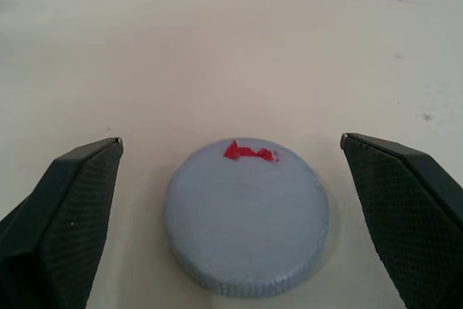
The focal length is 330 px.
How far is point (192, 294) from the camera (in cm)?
8.5
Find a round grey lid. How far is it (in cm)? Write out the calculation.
Location: (248, 216)
Edges: (164, 217), (329, 217)
Size in the image = 329 - 164 = 165 px
True size: about 4.5 cm
Depth = focal length * true size / size in the image = 330 * 4.5 / 165 = 9.0 cm
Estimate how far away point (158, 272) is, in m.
0.089
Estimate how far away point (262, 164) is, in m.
0.097
